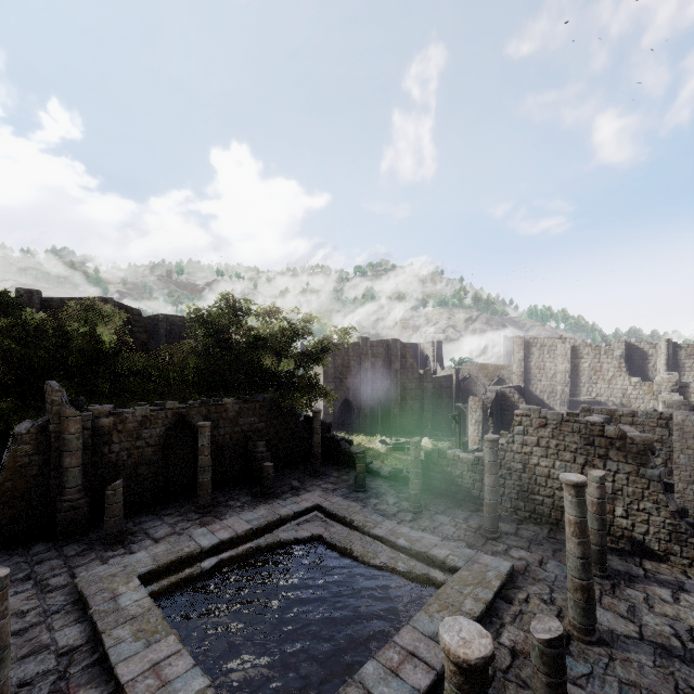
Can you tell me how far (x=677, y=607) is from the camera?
395 inches

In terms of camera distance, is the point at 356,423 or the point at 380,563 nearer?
the point at 380,563

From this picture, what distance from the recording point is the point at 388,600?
10555 mm

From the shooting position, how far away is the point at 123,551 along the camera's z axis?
12.5 m

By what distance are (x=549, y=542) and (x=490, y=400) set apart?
23691 mm

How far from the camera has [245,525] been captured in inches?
539

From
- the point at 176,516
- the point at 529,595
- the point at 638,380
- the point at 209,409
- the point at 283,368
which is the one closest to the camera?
the point at 529,595

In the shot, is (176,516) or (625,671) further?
(176,516)

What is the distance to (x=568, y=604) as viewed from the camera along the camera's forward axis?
29.8ft

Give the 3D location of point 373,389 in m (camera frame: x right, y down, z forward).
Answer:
(3.48, 5.60, 45.41)

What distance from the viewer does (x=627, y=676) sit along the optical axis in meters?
7.80

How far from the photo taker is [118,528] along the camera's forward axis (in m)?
13.1

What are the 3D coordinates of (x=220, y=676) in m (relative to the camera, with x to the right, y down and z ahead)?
(-2.91, 7.58, 7.99)

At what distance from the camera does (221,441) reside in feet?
62.3

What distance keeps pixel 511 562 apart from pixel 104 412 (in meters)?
17.1

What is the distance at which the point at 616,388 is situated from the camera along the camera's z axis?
38.6 m

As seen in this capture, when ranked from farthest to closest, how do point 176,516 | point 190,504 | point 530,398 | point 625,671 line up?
point 530,398 > point 190,504 > point 176,516 > point 625,671

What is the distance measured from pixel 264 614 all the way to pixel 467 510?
10.2 metres

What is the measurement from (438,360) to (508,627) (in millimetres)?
46138

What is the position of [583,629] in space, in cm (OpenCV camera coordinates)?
(595, 709, 871)

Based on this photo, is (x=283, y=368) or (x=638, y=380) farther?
(x=638, y=380)

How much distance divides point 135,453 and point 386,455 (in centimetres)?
2209

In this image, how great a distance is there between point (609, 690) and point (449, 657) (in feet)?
22.9
